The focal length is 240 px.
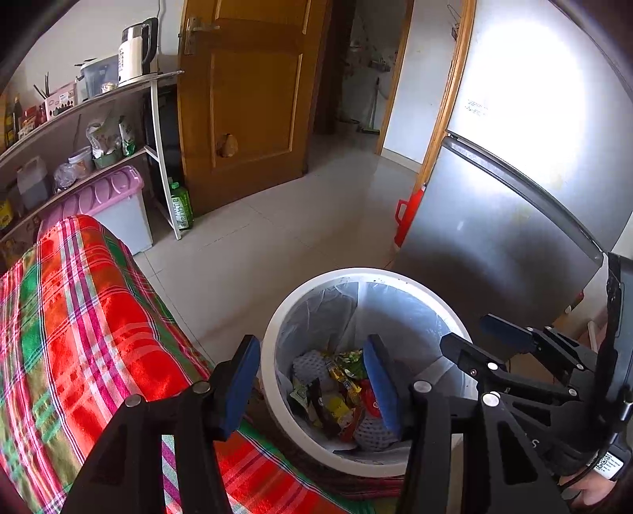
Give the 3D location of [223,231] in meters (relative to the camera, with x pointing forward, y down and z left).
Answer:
(1.065, -0.207, 0.422)

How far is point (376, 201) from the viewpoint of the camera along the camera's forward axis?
147.1 cm

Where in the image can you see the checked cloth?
[79,336]

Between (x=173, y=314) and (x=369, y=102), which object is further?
(x=369, y=102)

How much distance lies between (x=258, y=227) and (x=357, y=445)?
1.01m

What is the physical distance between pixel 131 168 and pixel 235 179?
55.5 cm

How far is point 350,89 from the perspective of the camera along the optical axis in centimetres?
236.7

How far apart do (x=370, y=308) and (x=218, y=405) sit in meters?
0.29

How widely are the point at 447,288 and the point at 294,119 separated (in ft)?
3.91

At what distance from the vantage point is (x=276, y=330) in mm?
235

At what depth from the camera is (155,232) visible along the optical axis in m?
1.00

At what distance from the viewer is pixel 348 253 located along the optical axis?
1.08 m

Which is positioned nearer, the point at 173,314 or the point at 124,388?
the point at 124,388

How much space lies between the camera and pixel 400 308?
0.32m

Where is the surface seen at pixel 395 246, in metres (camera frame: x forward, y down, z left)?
(1.174, -0.151, -0.413)

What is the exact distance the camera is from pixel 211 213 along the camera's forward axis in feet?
3.78

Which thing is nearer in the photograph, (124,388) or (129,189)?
(124,388)

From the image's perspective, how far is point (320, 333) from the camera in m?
0.35
